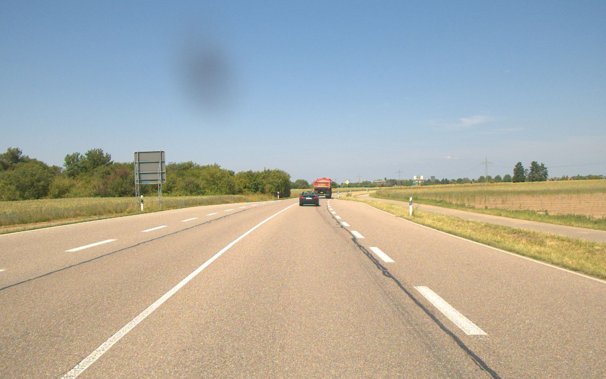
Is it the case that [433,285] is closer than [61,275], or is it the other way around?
[433,285]

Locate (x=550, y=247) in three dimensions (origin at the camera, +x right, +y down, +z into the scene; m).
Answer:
(7.25, 1.62, 15.79)

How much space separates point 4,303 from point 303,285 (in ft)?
13.9

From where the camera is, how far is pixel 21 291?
796 centimetres

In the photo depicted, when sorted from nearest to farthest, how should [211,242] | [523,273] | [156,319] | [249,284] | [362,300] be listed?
[156,319], [362,300], [249,284], [523,273], [211,242]

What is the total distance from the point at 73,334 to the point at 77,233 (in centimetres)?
1353

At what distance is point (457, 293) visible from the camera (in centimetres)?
829

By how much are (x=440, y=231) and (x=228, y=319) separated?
16161mm

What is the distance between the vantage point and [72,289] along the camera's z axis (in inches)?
323

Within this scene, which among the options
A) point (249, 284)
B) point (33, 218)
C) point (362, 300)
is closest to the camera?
point (362, 300)

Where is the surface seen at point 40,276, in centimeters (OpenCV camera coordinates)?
(-452, 143, 934)

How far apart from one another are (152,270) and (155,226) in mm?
12185

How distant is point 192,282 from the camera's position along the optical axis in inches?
350

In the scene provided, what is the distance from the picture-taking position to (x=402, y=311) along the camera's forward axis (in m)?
6.92

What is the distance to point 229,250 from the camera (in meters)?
13.5

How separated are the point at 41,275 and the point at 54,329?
13.2 feet

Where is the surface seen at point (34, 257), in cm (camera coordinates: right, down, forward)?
(-586, 142, 1184)

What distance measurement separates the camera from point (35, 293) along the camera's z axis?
7831 mm

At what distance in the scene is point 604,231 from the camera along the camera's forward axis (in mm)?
20322

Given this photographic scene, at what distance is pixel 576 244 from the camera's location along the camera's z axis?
51.9 ft

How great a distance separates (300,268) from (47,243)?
8075 mm

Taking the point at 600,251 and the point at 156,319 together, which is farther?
the point at 600,251

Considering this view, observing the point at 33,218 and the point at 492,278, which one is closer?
the point at 492,278
